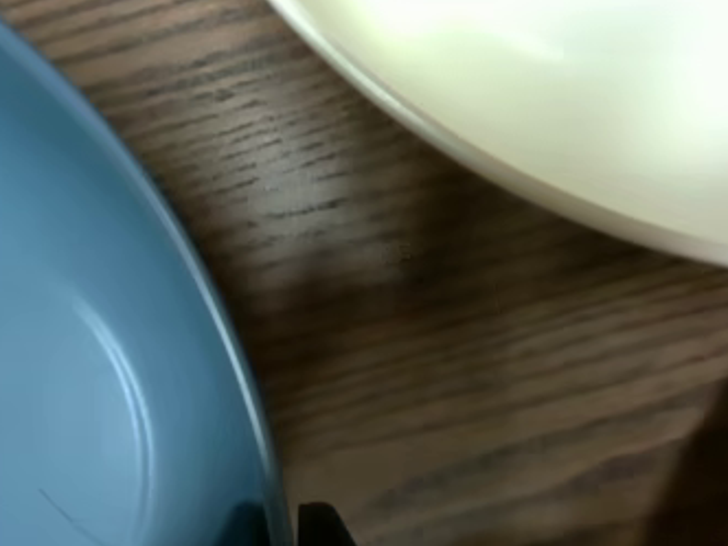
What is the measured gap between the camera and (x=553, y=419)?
0.141m

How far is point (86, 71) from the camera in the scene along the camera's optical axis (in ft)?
0.449

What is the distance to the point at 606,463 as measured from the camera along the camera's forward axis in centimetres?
14.2

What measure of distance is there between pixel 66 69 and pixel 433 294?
8.5 centimetres

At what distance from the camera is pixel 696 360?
14.2cm

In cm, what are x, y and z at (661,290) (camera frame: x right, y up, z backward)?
(5.5, -0.3, -14.1)

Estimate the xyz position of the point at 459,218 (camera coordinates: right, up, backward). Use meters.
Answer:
(0.018, 0.010, -0.140)

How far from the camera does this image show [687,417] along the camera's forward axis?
14.2cm

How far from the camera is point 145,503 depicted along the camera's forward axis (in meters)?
0.130

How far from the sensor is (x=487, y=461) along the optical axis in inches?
5.55

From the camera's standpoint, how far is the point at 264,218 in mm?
139

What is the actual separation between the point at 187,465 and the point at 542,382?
0.227ft

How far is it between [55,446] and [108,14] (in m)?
0.086

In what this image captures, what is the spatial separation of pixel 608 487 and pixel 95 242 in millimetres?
107

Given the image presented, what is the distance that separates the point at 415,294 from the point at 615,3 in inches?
2.58

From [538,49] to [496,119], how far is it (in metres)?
0.016

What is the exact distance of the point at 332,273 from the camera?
13.9 cm

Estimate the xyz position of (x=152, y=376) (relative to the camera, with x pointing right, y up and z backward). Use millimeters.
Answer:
(-39, -19, -127)
